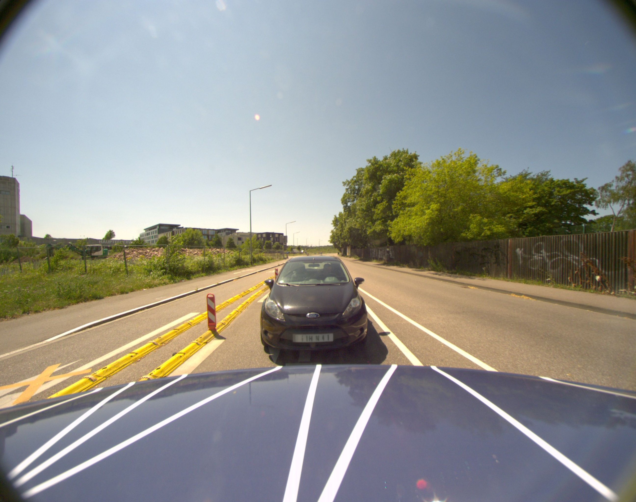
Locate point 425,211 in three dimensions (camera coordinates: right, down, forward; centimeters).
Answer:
(665, -261, 1398)

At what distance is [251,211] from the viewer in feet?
79.8

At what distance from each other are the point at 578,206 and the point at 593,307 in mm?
60394

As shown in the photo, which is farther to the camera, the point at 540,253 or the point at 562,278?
the point at 540,253

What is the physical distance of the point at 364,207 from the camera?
25.0 metres

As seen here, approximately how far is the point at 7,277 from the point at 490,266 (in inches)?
1116

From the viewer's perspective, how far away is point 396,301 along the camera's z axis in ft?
24.2

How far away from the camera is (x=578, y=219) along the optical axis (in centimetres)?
4396

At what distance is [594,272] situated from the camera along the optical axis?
7.13 m

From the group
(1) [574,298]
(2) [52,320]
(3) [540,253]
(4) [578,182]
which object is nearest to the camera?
(2) [52,320]

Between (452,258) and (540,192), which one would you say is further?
(540,192)

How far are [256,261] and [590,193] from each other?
7437 cm

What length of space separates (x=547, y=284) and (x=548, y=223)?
5081 cm

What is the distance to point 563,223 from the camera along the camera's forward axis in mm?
43389

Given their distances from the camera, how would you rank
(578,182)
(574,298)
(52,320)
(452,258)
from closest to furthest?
(52,320), (574,298), (452,258), (578,182)

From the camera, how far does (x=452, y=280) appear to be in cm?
1205

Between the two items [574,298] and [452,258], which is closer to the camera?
[574,298]

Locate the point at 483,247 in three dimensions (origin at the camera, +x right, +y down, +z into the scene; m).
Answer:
(9.19, -0.32, 12.51)

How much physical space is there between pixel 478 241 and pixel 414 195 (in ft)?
18.6

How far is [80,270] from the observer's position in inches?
540

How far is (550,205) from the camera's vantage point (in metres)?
46.5

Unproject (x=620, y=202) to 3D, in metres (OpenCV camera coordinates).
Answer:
(62.55, -10.49, 46.39)

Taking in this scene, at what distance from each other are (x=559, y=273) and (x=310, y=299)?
1098 centimetres
